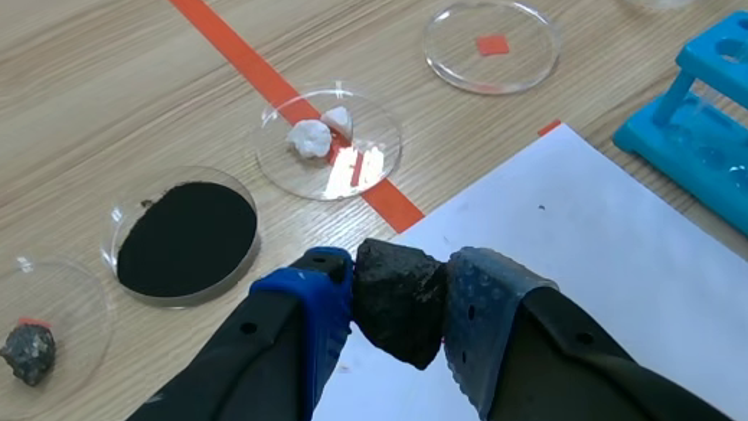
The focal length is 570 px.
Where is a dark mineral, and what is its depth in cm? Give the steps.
Pixel: (398, 287)
Opposite edges: (392, 355), (404, 247)
Apparent size = sqrt((404 - 392)**2 + (355 - 247)**2) = 109 px
Actual size ~ 2.9 cm
Depth = focal length * actual size / apparent size = 570 * 2.9 / 109 = 15.2 cm
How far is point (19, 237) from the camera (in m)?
0.33
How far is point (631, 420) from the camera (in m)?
0.08
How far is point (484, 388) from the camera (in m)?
0.13
